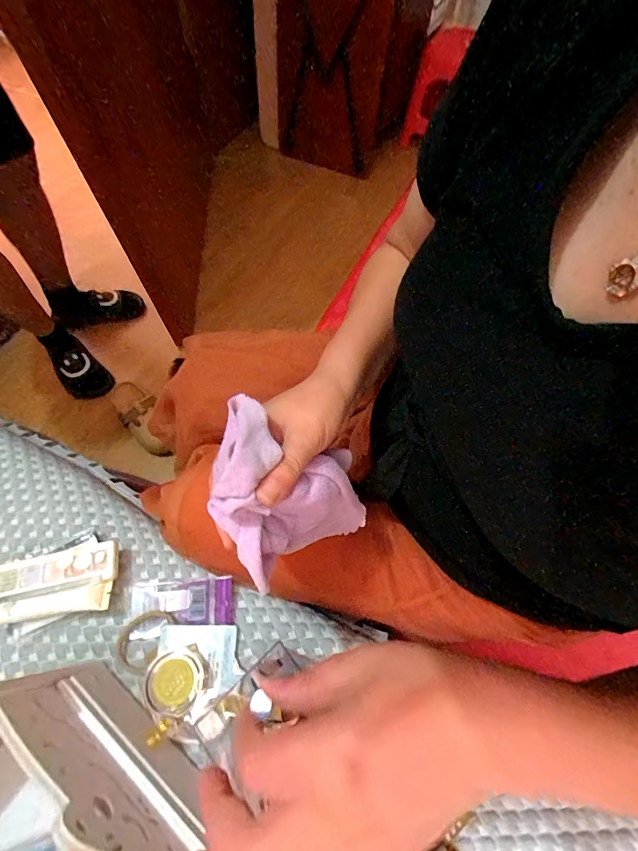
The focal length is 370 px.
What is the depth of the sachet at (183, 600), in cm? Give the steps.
Opposite edges: (130, 600), (235, 600)
Real size: about 10.2 cm
Size in pixels = 235 - 130 = 105 px
Distance from the camera = focal length * real size / size in pixels = 370 * 10.2 / 105 = 35.9 cm
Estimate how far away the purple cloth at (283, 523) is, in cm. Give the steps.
Opposite edges: (230, 399), (327, 539)
Real size: about 12.7 cm
Size in pixels = sqrt((327 - 230)^2 + (539 - 399)^2) = 170 px
Distance from the camera = focal length * real size / size in pixels = 370 * 12.7 / 170 = 27.6 cm
